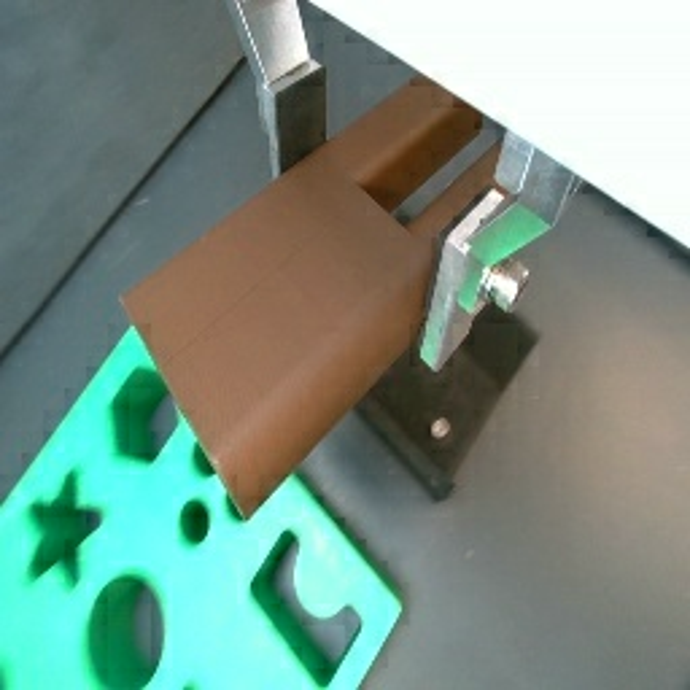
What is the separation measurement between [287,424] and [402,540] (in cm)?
20.6

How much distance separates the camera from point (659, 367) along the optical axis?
297mm

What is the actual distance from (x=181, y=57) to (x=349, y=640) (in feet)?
1.259

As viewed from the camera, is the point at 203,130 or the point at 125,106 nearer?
the point at 125,106

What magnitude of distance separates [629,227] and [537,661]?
0.247m

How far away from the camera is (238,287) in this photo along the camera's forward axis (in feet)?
0.425

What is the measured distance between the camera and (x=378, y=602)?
24.1 cm

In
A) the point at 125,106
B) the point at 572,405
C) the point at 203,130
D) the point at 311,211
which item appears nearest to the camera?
the point at 311,211

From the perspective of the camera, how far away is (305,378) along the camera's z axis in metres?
0.117

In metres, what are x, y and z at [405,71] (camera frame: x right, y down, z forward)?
(0.063, -0.189, 0.382)

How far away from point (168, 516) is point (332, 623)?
12.2 centimetres

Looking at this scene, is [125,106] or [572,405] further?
[125,106]

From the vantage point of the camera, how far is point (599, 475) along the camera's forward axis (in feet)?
0.939

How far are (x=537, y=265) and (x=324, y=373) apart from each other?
265 mm

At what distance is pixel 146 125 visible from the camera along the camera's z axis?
374mm

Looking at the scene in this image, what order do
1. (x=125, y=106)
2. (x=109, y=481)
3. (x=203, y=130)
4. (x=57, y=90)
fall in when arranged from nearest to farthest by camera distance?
(x=109, y=481) → (x=57, y=90) → (x=125, y=106) → (x=203, y=130)

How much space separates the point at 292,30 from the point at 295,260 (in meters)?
0.062

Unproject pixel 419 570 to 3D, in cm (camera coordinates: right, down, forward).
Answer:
(5.6, 11.4, 28.8)

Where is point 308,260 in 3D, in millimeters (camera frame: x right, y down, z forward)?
(-9, -21, 134)

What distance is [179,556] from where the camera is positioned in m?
0.261

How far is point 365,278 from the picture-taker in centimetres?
13.0

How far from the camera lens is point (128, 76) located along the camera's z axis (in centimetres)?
35.9

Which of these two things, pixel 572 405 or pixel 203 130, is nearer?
pixel 572 405
